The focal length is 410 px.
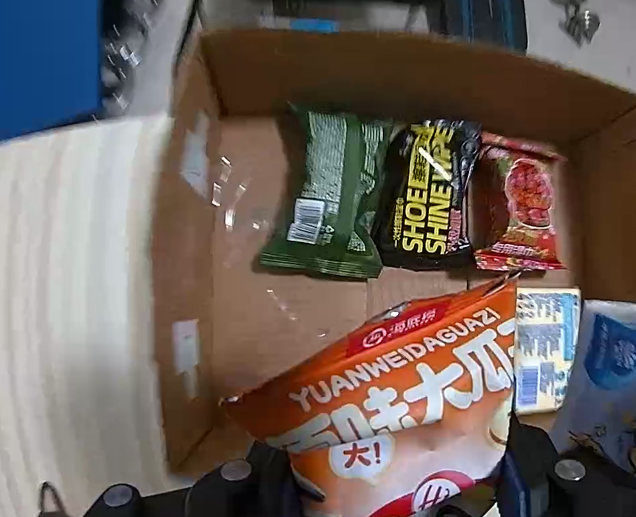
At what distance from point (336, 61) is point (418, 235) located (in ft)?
0.42

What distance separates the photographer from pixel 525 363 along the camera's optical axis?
241 millimetres

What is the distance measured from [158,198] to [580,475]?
205 mm

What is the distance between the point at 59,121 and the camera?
1.839 ft

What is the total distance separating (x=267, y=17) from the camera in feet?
2.71

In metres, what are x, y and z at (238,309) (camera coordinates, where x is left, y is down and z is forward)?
(0.055, 0.034, 0.279)

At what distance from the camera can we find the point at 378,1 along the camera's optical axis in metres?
0.70

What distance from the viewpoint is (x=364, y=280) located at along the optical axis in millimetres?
287

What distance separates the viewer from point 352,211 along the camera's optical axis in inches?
10.15

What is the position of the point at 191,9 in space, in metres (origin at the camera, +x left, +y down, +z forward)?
(0.256, -0.460, 0.643)

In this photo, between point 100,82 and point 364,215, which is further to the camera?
point 100,82

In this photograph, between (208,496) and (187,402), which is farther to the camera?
(187,402)

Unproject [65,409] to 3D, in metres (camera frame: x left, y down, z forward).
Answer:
(0.213, 0.115, 0.276)

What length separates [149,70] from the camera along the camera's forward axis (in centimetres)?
61.4

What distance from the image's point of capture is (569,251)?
29.7 cm

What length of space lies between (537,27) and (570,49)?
146 mm

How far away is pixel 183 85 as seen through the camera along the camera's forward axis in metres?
0.21

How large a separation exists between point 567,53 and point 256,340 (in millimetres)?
1455

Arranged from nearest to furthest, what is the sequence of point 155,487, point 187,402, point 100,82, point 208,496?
point 208,496, point 187,402, point 155,487, point 100,82

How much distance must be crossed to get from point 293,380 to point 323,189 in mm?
182

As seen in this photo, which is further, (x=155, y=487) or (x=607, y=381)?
(x=155, y=487)

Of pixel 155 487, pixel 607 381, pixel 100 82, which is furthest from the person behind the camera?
pixel 100 82

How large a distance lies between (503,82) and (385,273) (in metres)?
0.16
